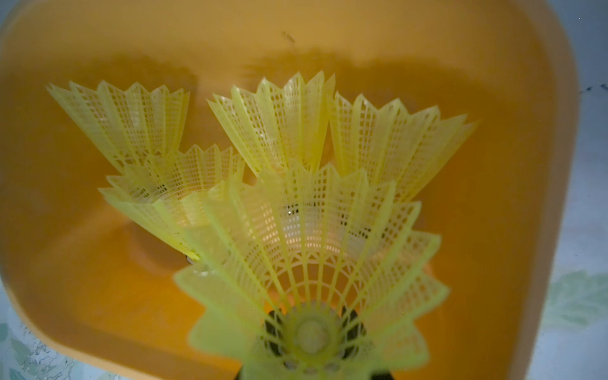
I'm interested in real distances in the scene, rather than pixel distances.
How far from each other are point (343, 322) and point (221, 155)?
111mm

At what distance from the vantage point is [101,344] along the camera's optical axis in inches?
4.57

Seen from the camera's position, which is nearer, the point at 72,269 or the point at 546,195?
the point at 546,195

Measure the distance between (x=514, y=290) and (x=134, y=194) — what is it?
0.179m

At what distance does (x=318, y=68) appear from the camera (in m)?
0.108

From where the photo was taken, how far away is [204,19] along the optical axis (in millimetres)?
99

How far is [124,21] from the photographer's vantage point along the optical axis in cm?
10.5

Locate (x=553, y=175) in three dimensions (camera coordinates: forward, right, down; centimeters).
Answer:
(6.3, 7.3, -0.6)

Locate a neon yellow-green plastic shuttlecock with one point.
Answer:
(312, 263)

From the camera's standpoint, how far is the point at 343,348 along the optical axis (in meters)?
0.072

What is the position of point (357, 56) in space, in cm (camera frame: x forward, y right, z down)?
(9.8, 2.3, -5.9)

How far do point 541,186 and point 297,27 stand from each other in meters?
0.104

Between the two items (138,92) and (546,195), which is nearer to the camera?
(546,195)

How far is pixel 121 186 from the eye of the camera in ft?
0.402

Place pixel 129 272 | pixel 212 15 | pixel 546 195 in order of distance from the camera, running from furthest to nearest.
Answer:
pixel 129 272, pixel 212 15, pixel 546 195

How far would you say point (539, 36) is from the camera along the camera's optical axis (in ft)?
0.198

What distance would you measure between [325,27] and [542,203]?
0.097 m

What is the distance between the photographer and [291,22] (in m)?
0.092
